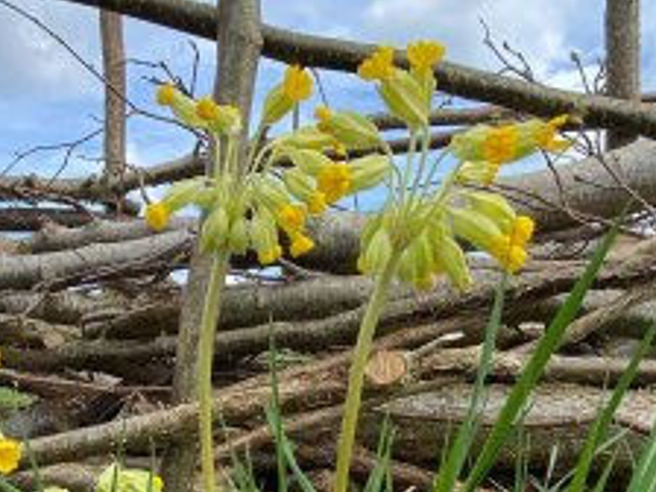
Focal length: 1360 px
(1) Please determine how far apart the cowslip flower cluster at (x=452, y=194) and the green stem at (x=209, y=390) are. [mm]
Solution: 102 mm
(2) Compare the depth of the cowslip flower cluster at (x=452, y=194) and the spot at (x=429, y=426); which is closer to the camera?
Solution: the cowslip flower cluster at (x=452, y=194)
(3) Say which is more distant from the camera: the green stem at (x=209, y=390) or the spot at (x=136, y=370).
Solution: the spot at (x=136, y=370)
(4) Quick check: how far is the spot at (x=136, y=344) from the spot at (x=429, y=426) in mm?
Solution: 195 mm
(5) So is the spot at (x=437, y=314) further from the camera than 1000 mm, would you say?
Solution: no
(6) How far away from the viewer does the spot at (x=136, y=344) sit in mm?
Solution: 846 mm
